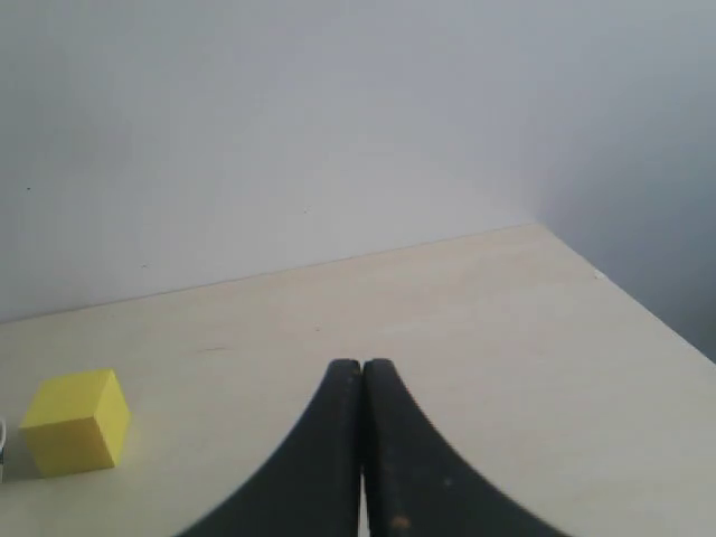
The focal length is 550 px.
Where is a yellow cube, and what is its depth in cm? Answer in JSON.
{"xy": [76, 421], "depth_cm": 44.2}
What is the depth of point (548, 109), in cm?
70.4
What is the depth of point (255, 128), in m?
0.634
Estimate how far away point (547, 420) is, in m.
0.472
